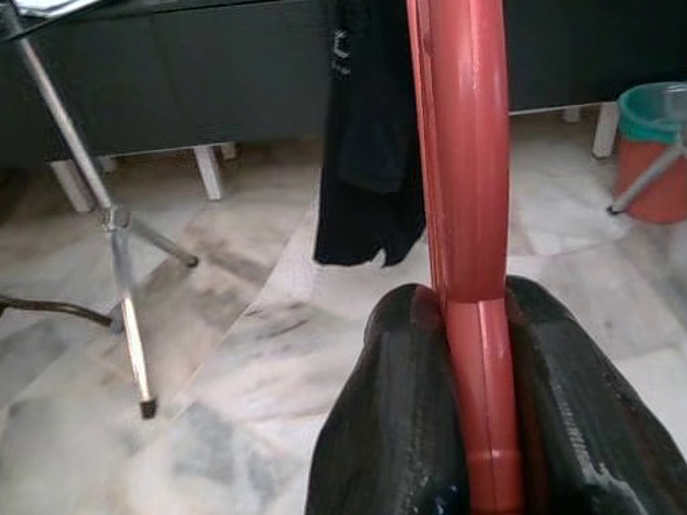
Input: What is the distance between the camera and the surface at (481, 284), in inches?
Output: 2.9 in
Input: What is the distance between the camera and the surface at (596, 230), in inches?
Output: 47.8 in
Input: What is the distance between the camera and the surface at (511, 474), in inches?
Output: 2.5 in
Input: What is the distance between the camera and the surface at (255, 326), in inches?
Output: 44.7 in
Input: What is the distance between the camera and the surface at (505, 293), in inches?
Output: 3.0 in
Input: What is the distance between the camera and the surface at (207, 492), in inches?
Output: 34.2 in
